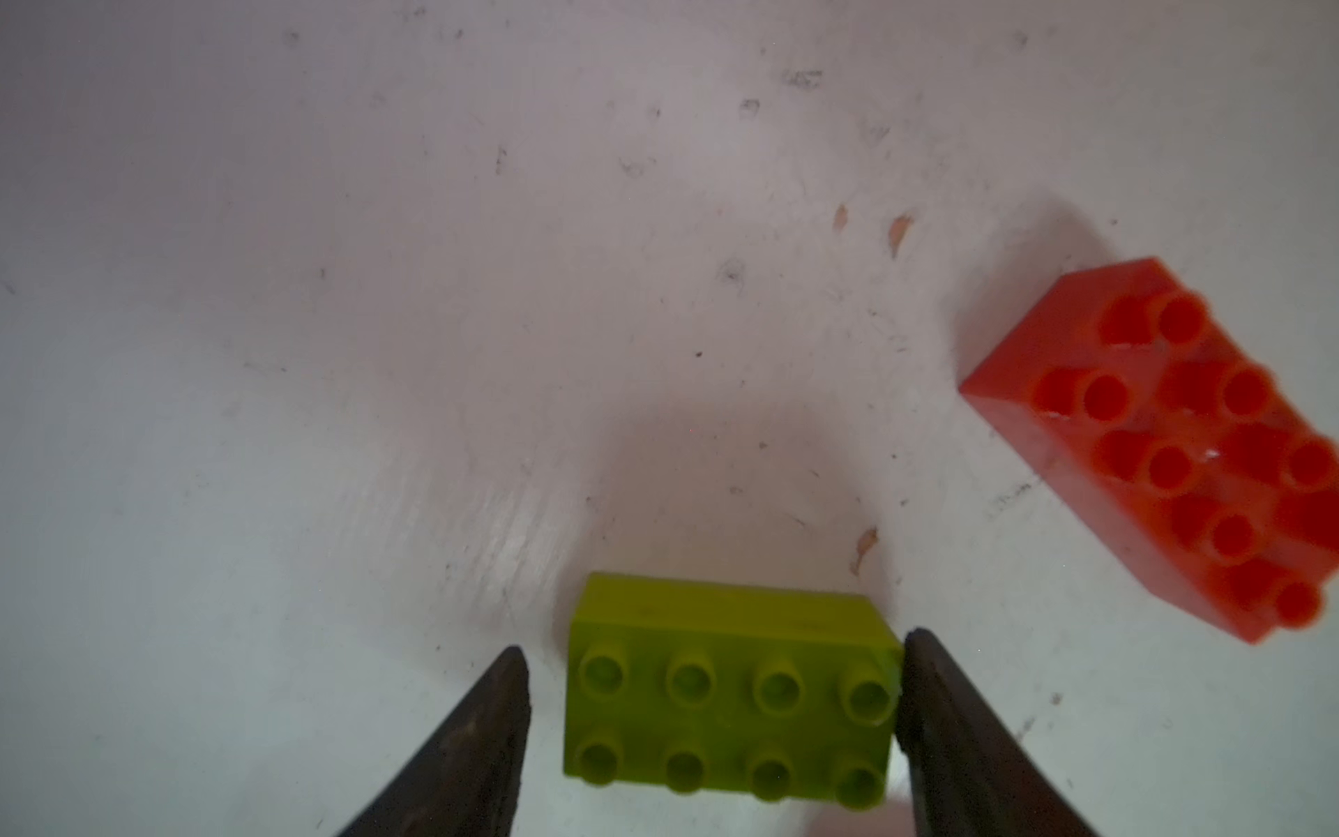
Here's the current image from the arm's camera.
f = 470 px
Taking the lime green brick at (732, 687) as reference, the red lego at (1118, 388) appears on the right side in the photo.
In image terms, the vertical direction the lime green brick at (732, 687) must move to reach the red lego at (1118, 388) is up.
